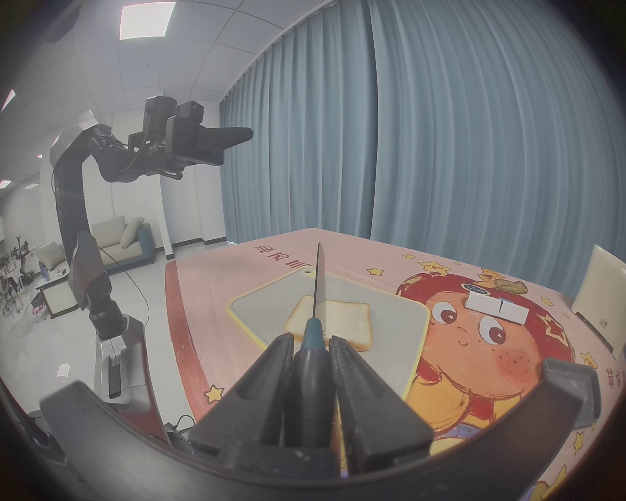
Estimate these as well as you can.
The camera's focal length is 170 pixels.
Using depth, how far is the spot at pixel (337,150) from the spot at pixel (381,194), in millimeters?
~475 mm
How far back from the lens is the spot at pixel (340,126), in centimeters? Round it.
The camera is 103 cm from the spot at pixel (340,126).
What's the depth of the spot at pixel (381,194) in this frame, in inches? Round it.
It's 37 in away.
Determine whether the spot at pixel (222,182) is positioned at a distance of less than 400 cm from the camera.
yes
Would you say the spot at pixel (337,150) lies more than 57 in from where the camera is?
no
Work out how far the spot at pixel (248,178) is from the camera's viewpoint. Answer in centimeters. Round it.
Looks like 207 cm.
